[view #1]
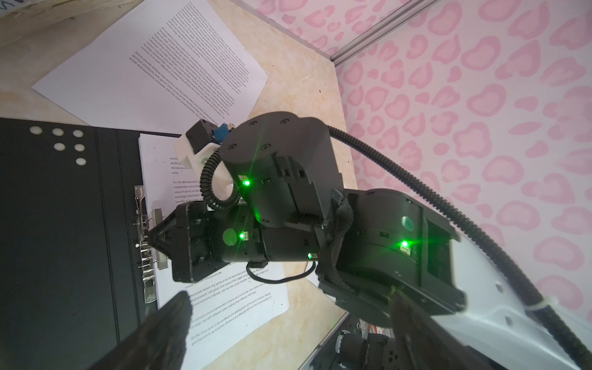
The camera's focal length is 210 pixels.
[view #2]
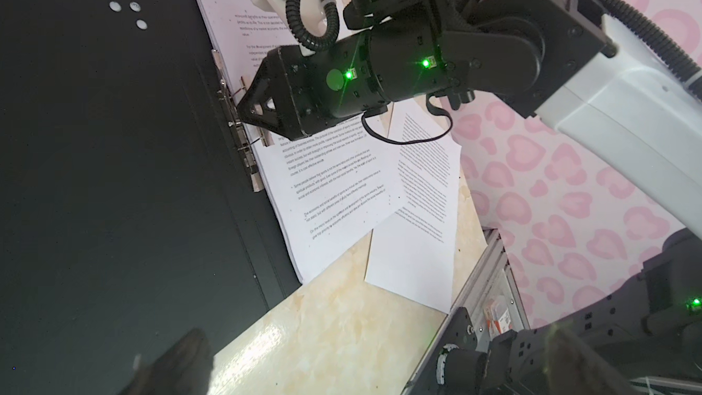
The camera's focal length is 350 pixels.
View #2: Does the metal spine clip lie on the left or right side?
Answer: Left.
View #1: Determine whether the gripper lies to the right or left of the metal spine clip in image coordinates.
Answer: Right.
